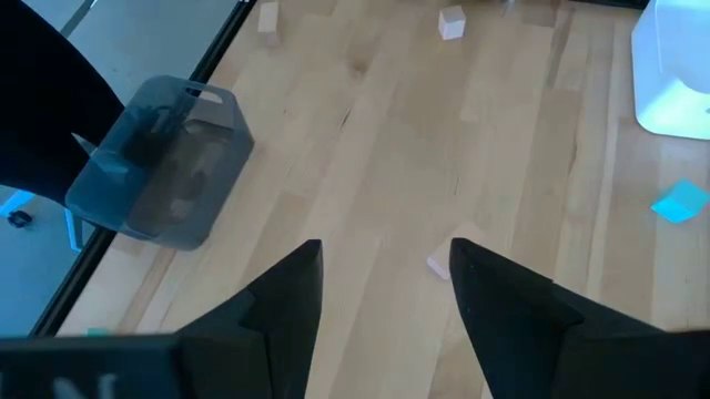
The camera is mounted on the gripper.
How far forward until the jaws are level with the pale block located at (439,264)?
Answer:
255 mm
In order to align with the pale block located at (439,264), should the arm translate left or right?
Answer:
Right
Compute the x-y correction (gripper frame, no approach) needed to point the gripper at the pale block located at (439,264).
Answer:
Right: 86 mm, down: 155 mm
